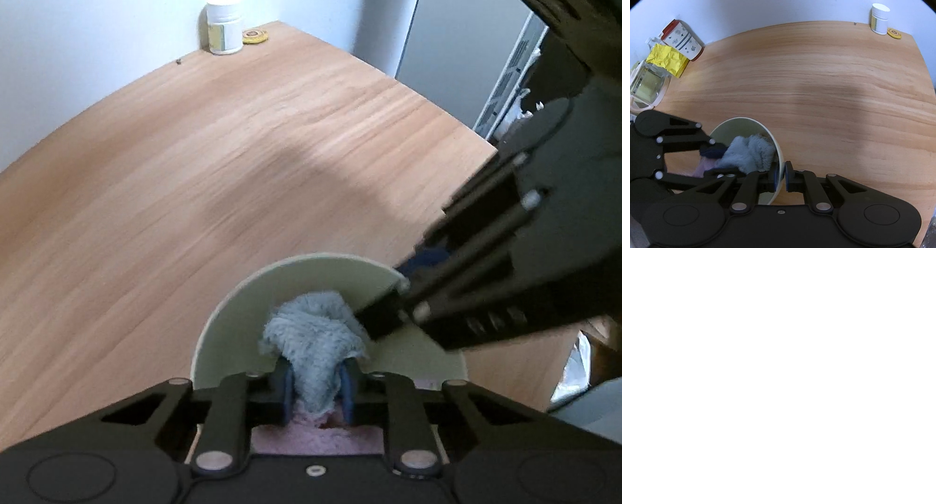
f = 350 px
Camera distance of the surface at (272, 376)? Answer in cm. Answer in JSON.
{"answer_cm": 10.8}
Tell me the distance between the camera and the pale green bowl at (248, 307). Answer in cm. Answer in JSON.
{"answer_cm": 14.9}
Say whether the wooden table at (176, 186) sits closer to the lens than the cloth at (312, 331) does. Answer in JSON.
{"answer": false}
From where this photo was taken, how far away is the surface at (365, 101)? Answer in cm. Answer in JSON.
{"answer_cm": 33.2}
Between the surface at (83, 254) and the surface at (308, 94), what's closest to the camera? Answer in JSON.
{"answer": "surface at (83, 254)"}
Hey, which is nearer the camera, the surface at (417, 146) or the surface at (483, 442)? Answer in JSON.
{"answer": "surface at (483, 442)"}
